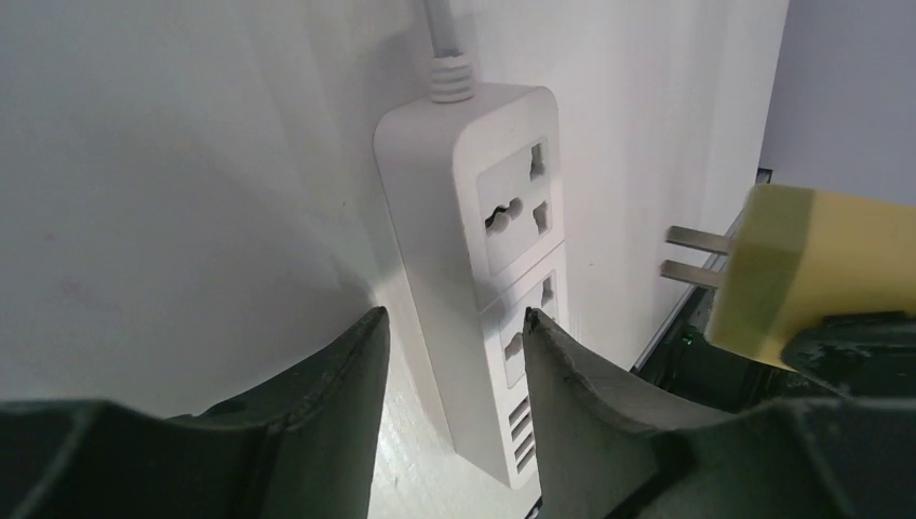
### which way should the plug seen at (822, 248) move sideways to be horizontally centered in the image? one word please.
left

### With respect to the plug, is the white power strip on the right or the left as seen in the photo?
left

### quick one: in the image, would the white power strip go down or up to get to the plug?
down

